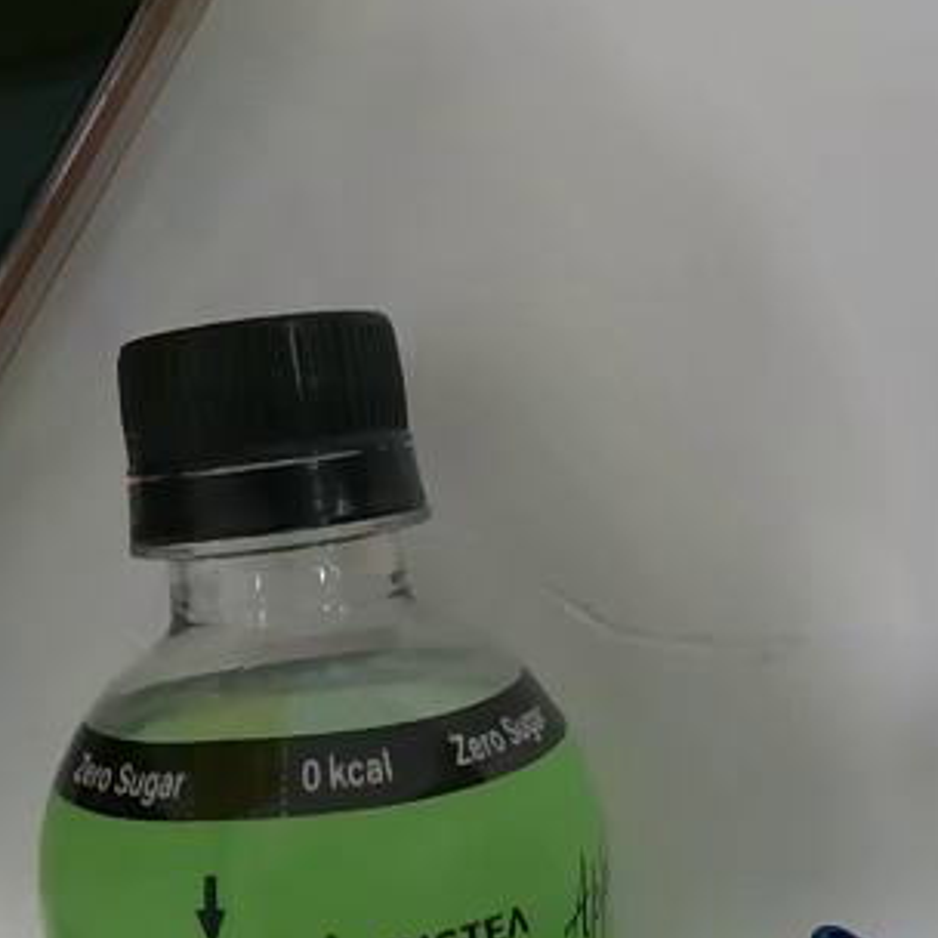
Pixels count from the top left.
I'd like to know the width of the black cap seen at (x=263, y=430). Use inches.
Somewhere near 1.1 in.
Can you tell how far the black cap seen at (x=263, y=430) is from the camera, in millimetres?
I'd say 117 mm.
